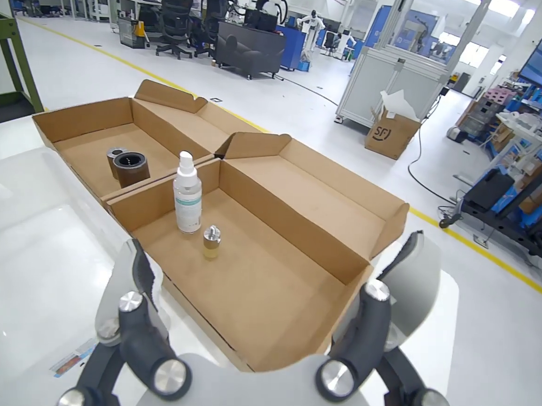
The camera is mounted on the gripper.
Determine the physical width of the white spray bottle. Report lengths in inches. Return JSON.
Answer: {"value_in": 1.5}
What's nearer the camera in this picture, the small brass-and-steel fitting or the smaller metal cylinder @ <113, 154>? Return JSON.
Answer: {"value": "small brass-and-steel fitting"}
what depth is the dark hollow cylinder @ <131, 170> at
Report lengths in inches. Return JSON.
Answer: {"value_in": 14.1}
